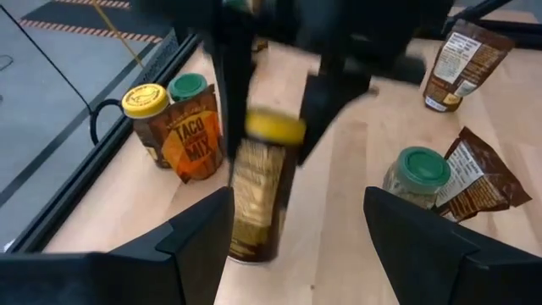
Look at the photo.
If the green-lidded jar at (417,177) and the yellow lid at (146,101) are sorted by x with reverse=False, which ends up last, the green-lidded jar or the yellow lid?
The green-lidded jar.
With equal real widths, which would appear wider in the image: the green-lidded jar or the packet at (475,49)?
The green-lidded jar.
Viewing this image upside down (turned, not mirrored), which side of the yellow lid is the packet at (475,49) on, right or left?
Left.
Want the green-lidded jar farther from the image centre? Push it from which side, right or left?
Left.
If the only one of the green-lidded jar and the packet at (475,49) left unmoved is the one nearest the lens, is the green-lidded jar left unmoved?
Yes.
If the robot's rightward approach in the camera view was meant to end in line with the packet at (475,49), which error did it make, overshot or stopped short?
Stopped short.
